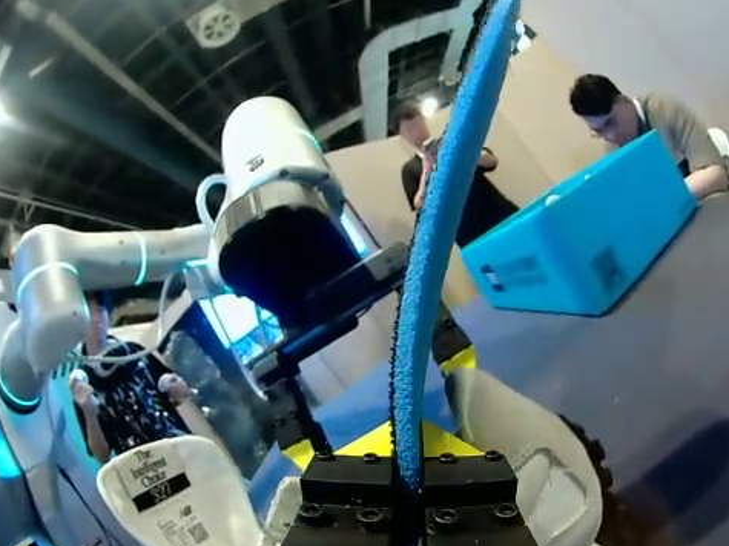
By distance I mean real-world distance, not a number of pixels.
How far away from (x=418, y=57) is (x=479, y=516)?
5.987m

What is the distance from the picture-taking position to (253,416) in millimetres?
2204

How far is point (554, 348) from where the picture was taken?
1.008ft

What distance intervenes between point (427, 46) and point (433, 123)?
356.5 centimetres

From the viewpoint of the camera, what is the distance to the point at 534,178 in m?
2.141

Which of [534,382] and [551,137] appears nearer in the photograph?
[534,382]

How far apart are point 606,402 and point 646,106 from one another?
1.127 m

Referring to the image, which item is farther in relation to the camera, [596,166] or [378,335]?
[378,335]

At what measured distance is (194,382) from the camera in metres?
2.223

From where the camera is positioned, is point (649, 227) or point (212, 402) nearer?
point (649, 227)

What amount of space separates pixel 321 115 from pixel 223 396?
4748mm

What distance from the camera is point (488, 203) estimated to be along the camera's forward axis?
1.752m

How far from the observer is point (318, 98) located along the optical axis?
4.795m

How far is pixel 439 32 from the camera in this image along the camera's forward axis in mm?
4169

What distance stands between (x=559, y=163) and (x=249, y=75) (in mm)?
4013

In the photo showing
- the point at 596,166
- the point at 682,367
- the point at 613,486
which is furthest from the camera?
the point at 596,166

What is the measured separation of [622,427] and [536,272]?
0.883 ft

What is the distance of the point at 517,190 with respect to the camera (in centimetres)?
211.1

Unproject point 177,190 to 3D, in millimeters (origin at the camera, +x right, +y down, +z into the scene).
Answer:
(-3207, -1438, 4720)

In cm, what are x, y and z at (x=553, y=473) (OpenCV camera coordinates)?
(6.0, 6.5, 7.7)

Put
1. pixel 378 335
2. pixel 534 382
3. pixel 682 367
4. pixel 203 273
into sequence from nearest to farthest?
pixel 682 367 < pixel 534 382 < pixel 203 273 < pixel 378 335

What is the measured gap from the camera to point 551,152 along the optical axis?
2007 mm

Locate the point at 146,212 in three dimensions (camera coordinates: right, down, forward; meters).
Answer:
(-3.776, -1.114, 4.583)
